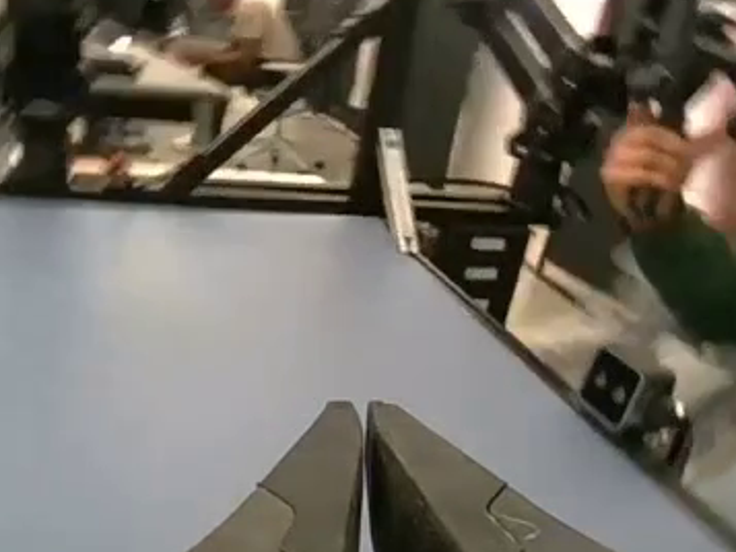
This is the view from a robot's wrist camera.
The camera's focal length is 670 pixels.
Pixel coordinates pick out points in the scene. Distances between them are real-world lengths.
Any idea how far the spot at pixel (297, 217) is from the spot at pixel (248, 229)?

3.2 inches

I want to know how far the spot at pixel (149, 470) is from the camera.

12.7 inches

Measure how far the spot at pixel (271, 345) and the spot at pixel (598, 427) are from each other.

8.9 inches

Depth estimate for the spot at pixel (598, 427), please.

17.7 inches

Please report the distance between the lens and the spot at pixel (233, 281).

21.8 inches

